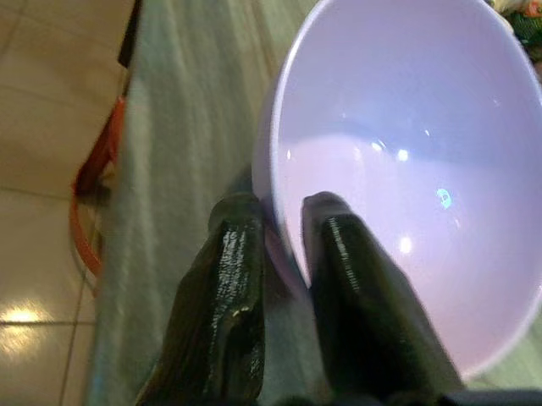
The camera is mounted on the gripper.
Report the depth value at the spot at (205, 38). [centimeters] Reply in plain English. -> The camera depth at the spot at (205, 38) is 18.1 centimeters.
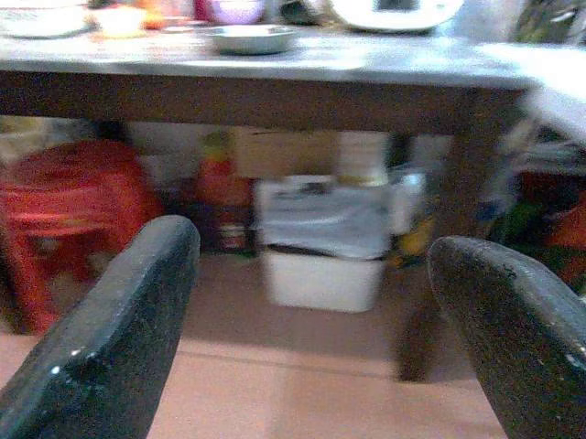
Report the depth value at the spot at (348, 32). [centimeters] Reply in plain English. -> The camera depth at the spot at (348, 32) is 85.0 centimeters.
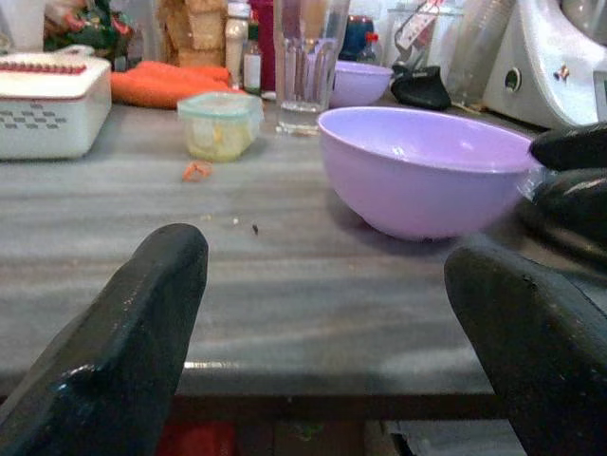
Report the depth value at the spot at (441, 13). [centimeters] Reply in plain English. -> The camera depth at the spot at (441, 13) is 67.6 centimeters.
